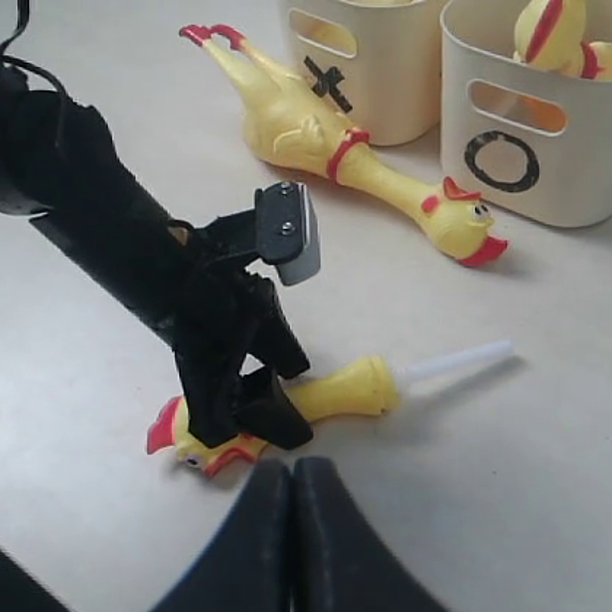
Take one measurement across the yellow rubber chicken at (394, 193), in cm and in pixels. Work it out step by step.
Real size ≈ 27.0 cm
Opposite edges: (233, 84), (492, 259)
Size in the image = √((492 - 233)² + (259 - 84)²) = 313 px
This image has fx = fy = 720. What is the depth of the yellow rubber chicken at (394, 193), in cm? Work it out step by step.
Depth = focal length × real size / size in the image = 720 × 27.0 / 313 = 62.1 cm
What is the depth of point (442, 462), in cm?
46.9
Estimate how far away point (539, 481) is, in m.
0.454
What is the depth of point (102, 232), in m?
0.341
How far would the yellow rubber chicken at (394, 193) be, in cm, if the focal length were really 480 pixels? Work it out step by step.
Depth = focal length × real size / size in the image = 480 × 27.0 / 313 = 41.4 cm
